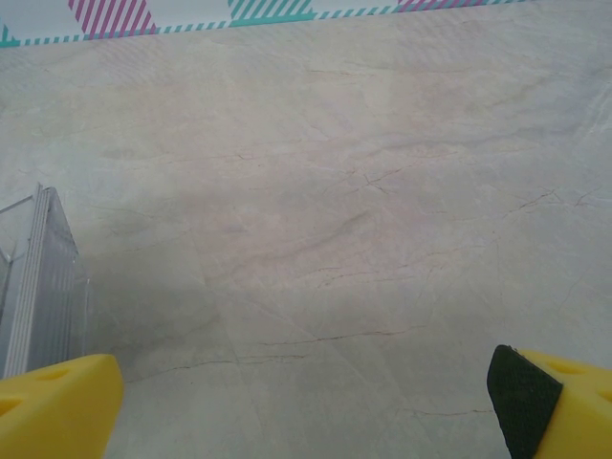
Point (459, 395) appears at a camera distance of 14.7 cm.
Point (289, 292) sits 18.3 cm from the camera.
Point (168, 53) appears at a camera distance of 34.8 cm.
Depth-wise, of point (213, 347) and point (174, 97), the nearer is point (213, 347).
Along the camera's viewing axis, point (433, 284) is 17.7 cm out.
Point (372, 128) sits 25.1 cm from the camera.
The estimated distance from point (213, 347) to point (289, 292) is 4.3 cm.
